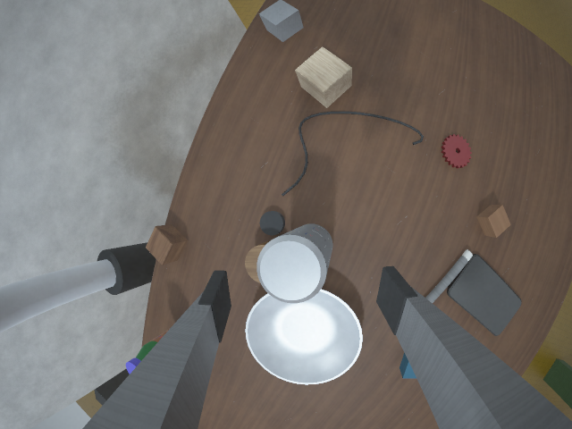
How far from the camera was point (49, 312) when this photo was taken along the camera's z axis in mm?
377

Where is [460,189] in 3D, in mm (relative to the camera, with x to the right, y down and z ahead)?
(225, -33, 257)

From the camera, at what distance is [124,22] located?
31.8 cm

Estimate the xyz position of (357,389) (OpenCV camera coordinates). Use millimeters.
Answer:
(109, 265, 291)

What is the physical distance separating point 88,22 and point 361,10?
0.49 metres

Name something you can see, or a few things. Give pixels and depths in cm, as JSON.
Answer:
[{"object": "gear", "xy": [451, 153], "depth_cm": 25.1}, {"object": "block", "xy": [324, 76], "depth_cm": 24.6}, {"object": "cube", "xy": [493, 221], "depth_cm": 22.1}, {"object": "marker", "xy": [450, 276], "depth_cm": 25.2}, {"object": "bowl", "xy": [304, 338], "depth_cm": 30.4}, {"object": "can", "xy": [296, 264], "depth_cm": 17.1}]

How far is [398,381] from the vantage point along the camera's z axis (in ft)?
0.91

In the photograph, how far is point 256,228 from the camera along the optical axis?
0.32 metres

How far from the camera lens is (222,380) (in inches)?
13.48

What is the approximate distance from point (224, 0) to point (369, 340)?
91.2cm

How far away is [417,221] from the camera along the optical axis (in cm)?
27.2

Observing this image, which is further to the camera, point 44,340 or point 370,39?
point 44,340

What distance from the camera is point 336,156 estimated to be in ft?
0.96

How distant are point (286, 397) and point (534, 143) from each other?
561 mm

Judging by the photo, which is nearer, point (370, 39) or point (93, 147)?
point (370, 39)

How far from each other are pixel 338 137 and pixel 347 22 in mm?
195

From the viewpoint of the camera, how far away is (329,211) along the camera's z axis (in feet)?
0.97

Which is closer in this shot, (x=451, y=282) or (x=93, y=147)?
(x=451, y=282)
